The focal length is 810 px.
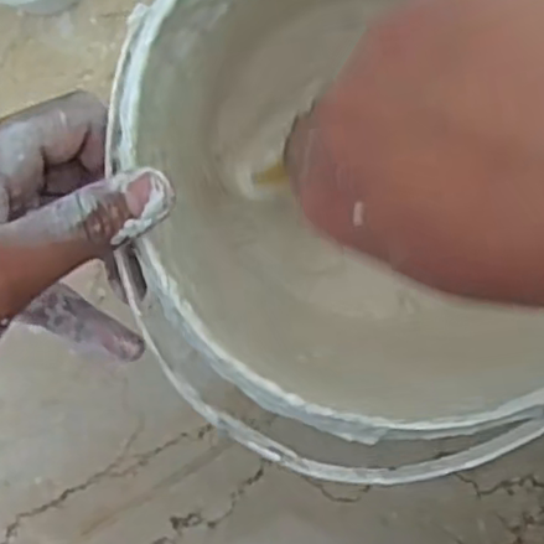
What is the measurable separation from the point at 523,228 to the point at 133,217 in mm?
117

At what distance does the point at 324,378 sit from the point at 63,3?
0.869 feet

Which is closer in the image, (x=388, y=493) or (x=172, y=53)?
(x=172, y=53)

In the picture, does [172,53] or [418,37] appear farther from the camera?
[172,53]

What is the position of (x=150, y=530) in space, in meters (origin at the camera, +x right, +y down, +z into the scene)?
(-0.069, 0.145, 0.469)

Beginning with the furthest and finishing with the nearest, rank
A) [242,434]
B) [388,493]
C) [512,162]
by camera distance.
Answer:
1. [388,493]
2. [242,434]
3. [512,162]

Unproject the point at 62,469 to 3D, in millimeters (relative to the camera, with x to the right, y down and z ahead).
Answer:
(-120, 112, 469)

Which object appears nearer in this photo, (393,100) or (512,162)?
(512,162)

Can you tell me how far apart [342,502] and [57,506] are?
0.161 metres

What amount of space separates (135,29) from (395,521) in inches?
12.22

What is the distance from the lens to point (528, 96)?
0.180 meters

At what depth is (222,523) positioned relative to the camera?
1.530ft

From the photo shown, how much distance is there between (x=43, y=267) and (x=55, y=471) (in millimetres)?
267

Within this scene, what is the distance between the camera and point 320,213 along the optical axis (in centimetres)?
22.7

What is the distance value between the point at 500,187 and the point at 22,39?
0.333 metres

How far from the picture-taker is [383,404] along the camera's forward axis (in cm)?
28.3

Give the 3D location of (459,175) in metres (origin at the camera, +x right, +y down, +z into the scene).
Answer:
(0.043, -0.023, 0.191)

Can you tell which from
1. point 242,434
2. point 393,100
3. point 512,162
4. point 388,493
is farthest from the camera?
point 388,493

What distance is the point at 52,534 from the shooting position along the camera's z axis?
47.4 centimetres

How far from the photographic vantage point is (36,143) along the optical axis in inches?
10.08

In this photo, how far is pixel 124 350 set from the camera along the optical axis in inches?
11.45

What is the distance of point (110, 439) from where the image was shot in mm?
464

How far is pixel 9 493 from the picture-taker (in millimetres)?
473
